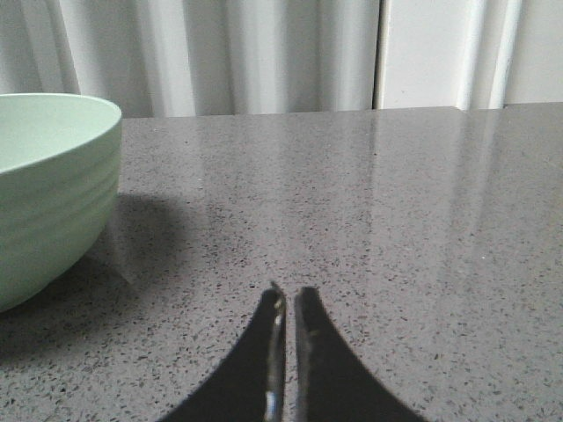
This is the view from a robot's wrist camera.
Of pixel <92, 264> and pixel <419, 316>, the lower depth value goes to pixel <419, 316>.
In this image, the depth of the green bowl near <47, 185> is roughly twenty centimetres.
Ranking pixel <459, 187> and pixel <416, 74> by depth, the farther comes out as pixel <416, 74>.
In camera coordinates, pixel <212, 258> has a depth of twenty-nine centimetres.
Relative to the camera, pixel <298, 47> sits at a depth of sixty-one centimetres.
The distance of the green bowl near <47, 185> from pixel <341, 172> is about twenty-eight centimetres.
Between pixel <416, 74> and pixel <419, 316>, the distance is forty-eight centimetres.
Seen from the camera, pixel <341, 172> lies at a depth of forty-three centimetres.
